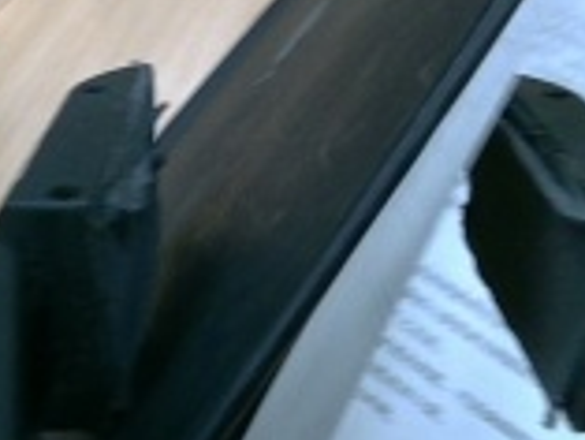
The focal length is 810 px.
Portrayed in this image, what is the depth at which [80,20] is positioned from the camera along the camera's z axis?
285 mm

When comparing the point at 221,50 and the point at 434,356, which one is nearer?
the point at 434,356

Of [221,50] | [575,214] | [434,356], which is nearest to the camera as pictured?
[575,214]

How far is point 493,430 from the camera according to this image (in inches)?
7.92

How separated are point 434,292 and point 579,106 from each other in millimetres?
124

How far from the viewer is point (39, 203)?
7.6 centimetres

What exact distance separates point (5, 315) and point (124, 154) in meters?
0.026

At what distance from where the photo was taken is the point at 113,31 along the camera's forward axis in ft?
0.923

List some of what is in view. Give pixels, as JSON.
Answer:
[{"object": "cover", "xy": [367, 65]}]

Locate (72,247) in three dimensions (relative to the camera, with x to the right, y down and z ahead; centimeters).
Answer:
(-2.1, 0.3, 7.6)

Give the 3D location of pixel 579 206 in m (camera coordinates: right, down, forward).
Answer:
(0.028, -0.001, 0.080)

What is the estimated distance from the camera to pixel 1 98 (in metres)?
0.268

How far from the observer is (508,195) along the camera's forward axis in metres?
0.094

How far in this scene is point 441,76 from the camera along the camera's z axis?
0.091m

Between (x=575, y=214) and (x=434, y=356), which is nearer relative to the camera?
(x=575, y=214)

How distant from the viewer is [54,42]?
28.0cm

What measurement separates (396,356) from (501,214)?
11.7 cm
